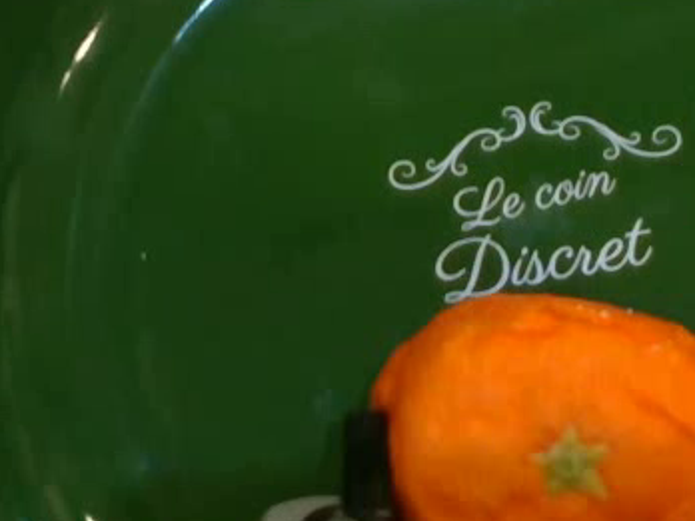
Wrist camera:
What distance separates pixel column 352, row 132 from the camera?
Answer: 22.9 cm
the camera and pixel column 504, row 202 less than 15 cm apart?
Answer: No
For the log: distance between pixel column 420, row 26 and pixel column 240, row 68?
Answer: 3.5 cm
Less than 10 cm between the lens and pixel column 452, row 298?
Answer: No
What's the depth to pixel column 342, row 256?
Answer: 22.5 cm
